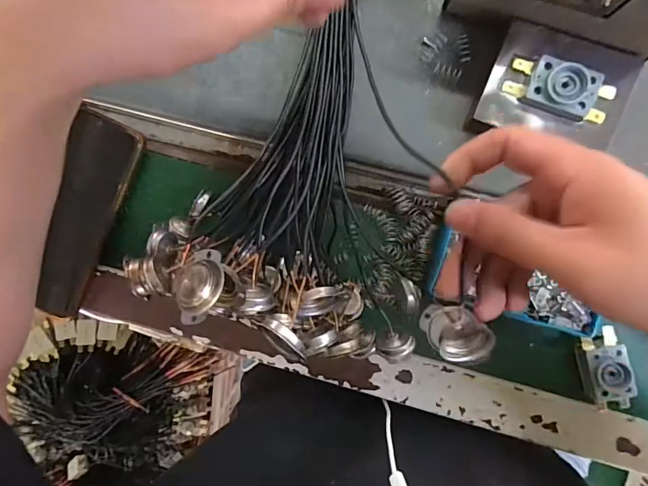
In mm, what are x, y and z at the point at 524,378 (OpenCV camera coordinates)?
(149, 100, 327)

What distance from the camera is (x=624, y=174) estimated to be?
0.579 feet

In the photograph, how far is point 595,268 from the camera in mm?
174

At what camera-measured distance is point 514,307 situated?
218 mm

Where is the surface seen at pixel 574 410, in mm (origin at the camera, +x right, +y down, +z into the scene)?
(184, 122, 325)

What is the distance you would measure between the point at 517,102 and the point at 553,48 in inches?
1.43

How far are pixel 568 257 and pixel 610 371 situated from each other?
18.0 centimetres

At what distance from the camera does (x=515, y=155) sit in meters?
0.203

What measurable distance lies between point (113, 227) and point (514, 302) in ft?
0.960

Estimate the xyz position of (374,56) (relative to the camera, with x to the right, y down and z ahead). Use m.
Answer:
(0.035, -0.129, 0.295)

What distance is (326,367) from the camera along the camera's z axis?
343 mm

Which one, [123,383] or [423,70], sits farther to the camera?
[123,383]

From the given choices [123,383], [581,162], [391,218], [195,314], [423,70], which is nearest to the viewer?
[581,162]

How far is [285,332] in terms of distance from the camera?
21.7cm

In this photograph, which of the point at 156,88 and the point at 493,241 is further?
the point at 156,88

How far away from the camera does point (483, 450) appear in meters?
0.317

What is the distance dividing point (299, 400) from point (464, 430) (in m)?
0.252

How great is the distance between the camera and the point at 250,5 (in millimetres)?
164

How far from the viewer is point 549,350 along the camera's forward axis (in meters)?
0.328

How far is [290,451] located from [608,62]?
19.13 inches

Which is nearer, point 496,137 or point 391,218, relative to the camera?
point 496,137

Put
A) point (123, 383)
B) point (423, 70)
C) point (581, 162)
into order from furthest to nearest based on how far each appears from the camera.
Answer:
point (123, 383), point (423, 70), point (581, 162)

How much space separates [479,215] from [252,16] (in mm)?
131
